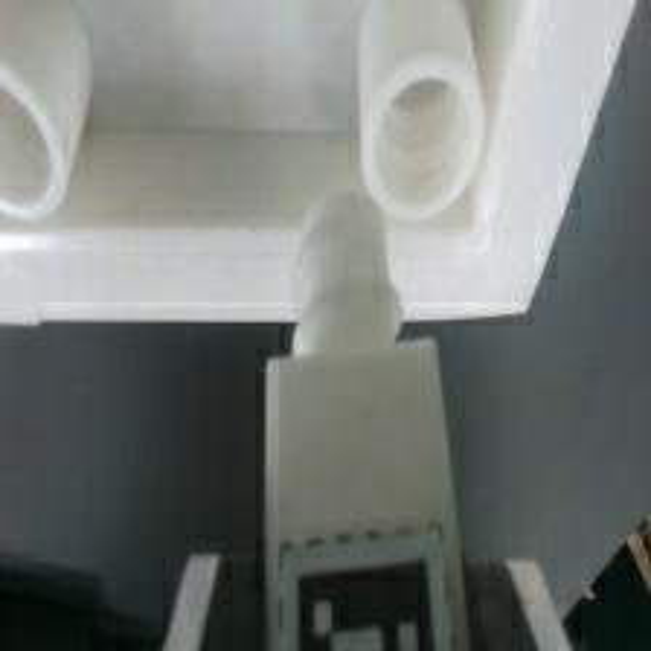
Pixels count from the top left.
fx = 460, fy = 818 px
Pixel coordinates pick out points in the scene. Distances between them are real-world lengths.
distance from pixel (603,91) to pixel (106,425):
24.3 cm
which farther pixel (257,71) vs pixel (106,425):
pixel (106,425)
depth of pixel (632,480):
29.6 cm
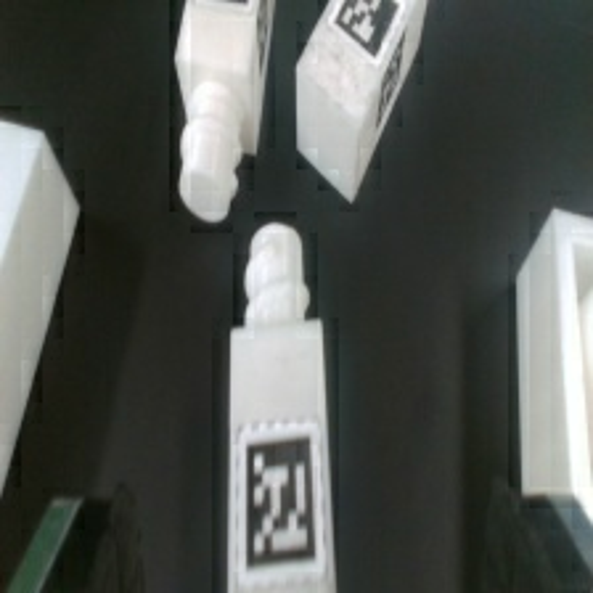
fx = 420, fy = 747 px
distance from pixel (411,326) to pixel (297,149):
6.8 cm
which farther pixel (297,149) vs pixel (326,80):
pixel (297,149)
depth of pixel (236,27):
16.9 cm
